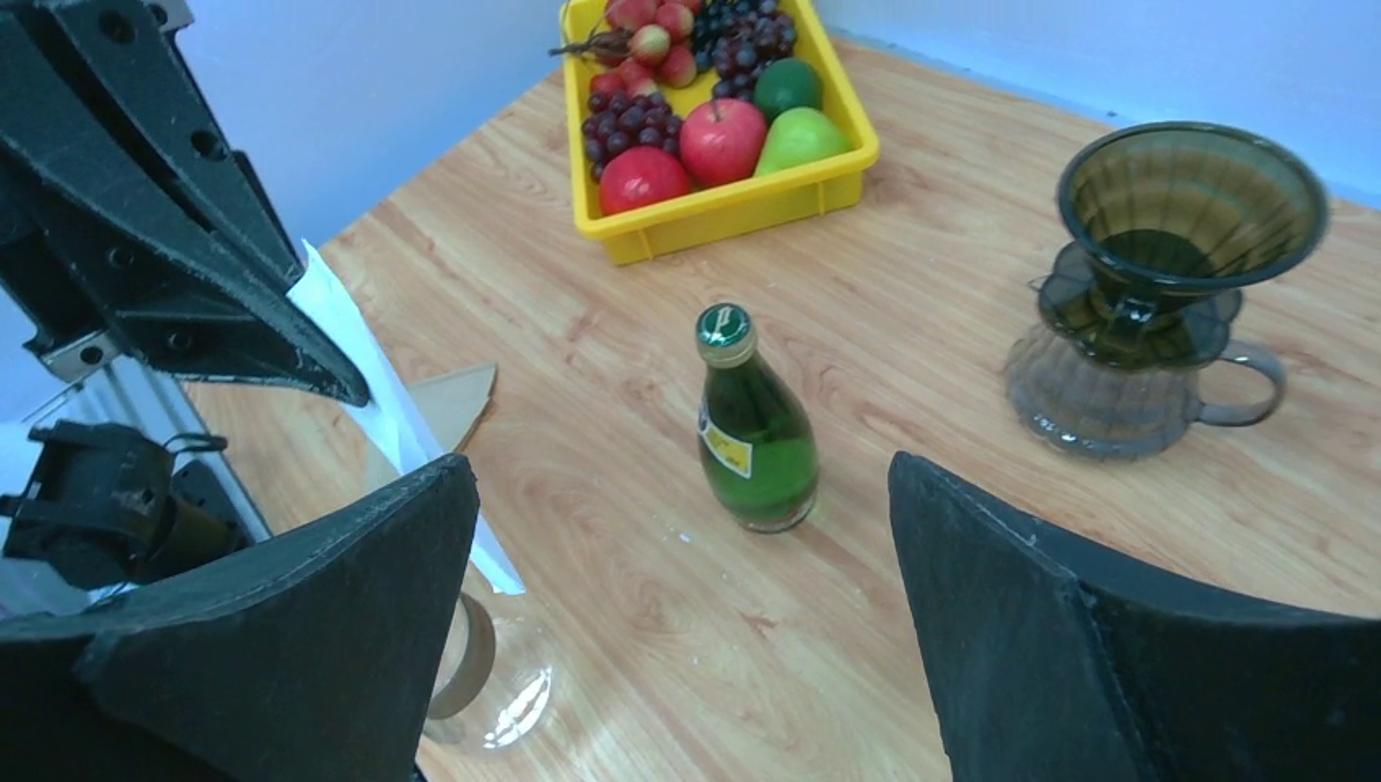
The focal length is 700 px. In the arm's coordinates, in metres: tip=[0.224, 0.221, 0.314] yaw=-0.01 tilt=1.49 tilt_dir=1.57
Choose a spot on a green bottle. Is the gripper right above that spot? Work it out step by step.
Green bottle: at (753, 432)
Spot straight below the gripper: (782, 720)
Gap right in the picture ≈ 0.006 m, ignoring height (the point only appears left of the landing spot because of the viewpoint)
Gap up in the picture ≈ 0.116 m
Picture right, in the arm's axes = (cos(yaw), sin(yaw)) = (cos(-0.01), sin(-0.01)) = (1.000, -0.010)
Picture up, in the arm's axes = (-sin(yaw), cos(yaw)) = (0.010, 1.000)
Move = gap right · picture right + gap up · picture up = 0.006 · (1.000, -0.010) + 0.116 · (0.010, 1.000) = (0.007, 0.116) m
Goal = tip + move = (0.224, 0.221) + (0.007, 0.116) = (0.231, 0.337) m
Length of the move = √(0.007² + 0.116²) = 0.116 m
Lined up (within 0.02 m)? 0.116 ≥ 0.02, so no
